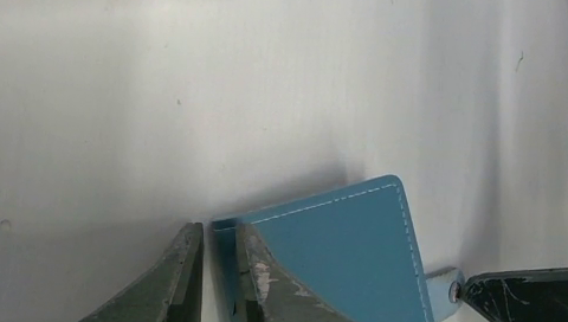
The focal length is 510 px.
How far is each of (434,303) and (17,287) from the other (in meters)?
0.180

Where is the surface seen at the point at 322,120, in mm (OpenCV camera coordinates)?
(14, -15, 194)

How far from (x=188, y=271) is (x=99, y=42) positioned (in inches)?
2.74

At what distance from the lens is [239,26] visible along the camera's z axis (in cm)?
16.9

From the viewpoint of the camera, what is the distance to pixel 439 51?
0.256 m

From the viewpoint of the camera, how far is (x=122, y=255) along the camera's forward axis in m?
0.134

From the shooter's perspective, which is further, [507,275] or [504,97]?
[504,97]

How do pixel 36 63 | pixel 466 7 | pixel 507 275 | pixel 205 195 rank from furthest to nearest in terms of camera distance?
pixel 466 7, pixel 507 275, pixel 205 195, pixel 36 63

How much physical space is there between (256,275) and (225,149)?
67 millimetres

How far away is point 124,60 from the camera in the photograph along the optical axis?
139 millimetres

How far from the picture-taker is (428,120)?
9.65 inches

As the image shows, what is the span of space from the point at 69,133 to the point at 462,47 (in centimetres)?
21.0

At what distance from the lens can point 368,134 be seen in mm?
213

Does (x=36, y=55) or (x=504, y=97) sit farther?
(x=504, y=97)

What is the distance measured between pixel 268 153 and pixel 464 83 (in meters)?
0.140

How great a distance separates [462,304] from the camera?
252 millimetres

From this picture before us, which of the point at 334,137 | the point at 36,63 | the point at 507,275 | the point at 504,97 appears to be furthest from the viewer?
the point at 504,97

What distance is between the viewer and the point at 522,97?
31.7cm

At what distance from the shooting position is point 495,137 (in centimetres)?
28.9

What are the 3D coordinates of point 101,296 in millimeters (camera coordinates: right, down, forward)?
(-48, 36, 129)

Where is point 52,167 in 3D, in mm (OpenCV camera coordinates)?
(-58, 2, 123)

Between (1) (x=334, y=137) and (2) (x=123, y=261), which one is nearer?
(2) (x=123, y=261)
